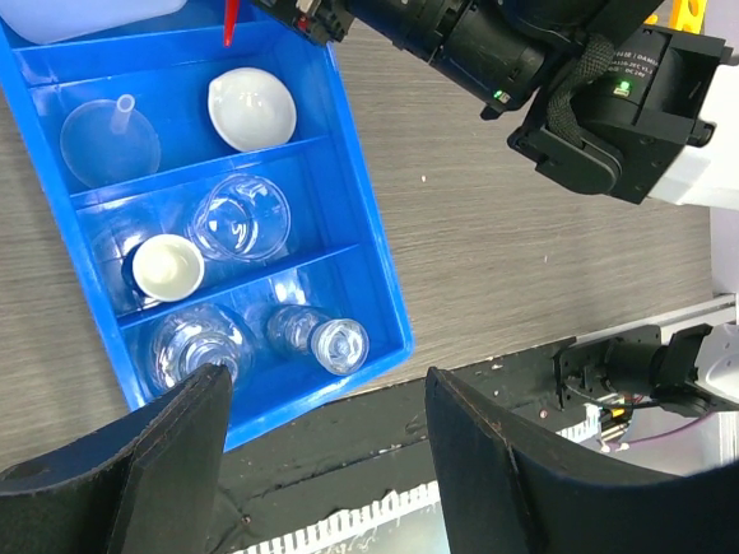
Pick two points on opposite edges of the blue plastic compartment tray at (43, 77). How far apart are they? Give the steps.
True size ~ 19.5 cm
Opposite edges: (64, 239), (352, 124)
Size in pixels = sqrt((352 - 64)**2 + (239 - 124)**2) = 310 px
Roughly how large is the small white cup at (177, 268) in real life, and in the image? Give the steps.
True size ~ 4.6 cm
Opposite edges: (133, 268), (204, 268)
Size in pixels = 204 - 133 = 71 px
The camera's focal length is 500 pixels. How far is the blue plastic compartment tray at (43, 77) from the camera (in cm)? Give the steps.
Depth = focal length * true size / size in pixels = 500 * 19.5 / 310 = 31.5 cm
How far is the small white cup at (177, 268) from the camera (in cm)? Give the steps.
Depth = focal length * true size / size in pixels = 500 * 4.6 / 71 = 32.4 cm
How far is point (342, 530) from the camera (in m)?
0.455
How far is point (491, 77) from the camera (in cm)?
25.7
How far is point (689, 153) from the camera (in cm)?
24.2
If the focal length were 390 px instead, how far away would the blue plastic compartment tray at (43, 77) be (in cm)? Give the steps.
Depth = focal length * true size / size in pixels = 390 * 19.5 / 310 = 24.5 cm
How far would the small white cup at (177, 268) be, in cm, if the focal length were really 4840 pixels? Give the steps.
Depth = focal length * true size / size in pixels = 4840 * 4.6 / 71 = 313.6 cm
